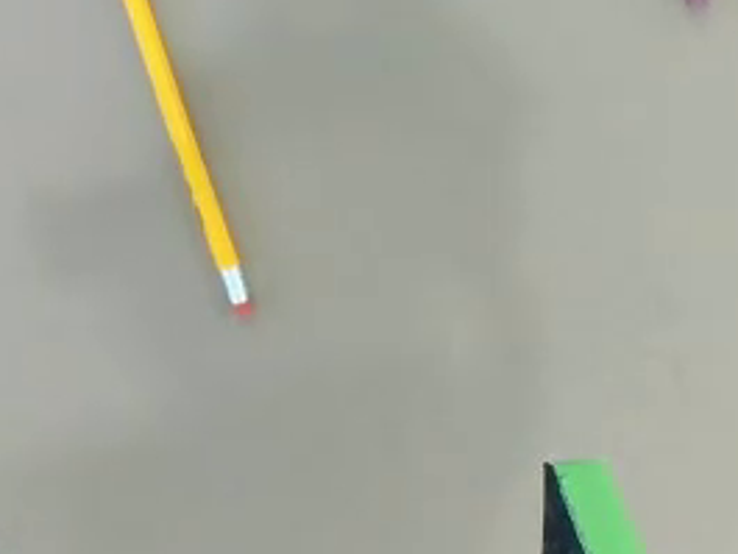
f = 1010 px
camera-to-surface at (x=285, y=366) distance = 366 millimeters
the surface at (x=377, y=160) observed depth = 347 millimeters
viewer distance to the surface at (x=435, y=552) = 390 millimeters
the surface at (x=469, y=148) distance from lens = 348 millimeters
